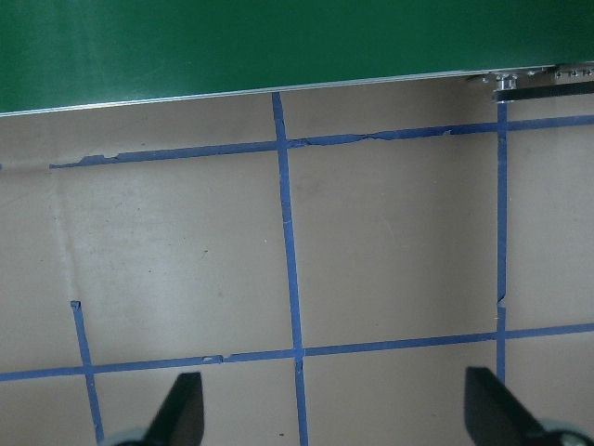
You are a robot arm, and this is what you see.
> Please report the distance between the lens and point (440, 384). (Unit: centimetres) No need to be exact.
about 51 centimetres
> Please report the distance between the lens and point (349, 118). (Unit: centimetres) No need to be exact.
about 46 centimetres
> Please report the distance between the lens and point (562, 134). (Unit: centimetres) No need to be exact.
about 46 centimetres
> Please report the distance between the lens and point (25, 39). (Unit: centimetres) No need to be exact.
about 37 centimetres
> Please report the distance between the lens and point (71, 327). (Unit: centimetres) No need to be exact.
about 49 centimetres
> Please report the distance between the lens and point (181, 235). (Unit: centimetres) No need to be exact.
about 48 centimetres
